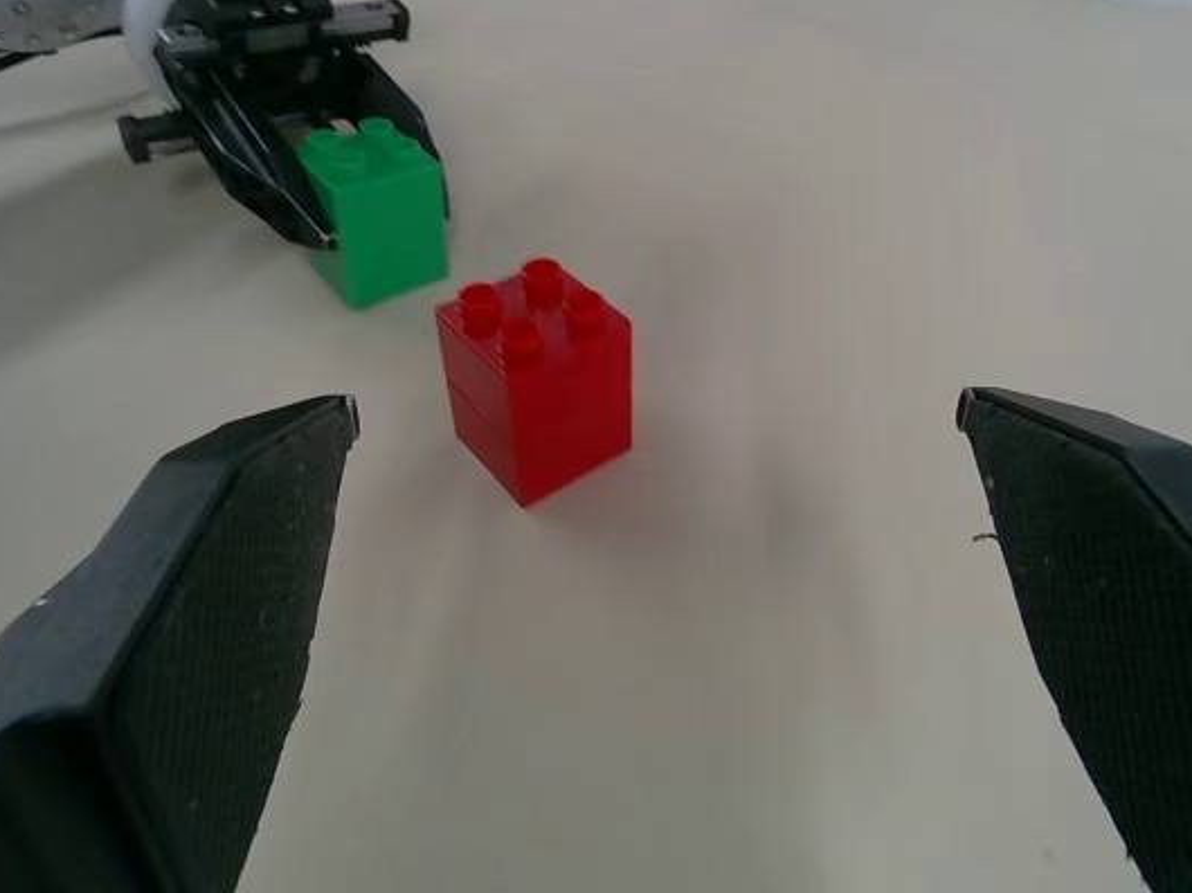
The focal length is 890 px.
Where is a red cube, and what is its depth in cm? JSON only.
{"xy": [536, 352], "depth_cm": 18.1}
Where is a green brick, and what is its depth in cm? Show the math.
Location: (376, 183)
Edge pixels: (366, 122), (385, 297)
Size in pixels = √((385 − 366)² + (297 − 122)²) = 176 px
True size ≈ 5.1 cm
Distance from the camera = focal length × true size / size in pixels = 890 × 5.1 / 176 = 25.8 cm
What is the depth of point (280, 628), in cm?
7.9
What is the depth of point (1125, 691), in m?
0.072
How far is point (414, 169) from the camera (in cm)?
25.0
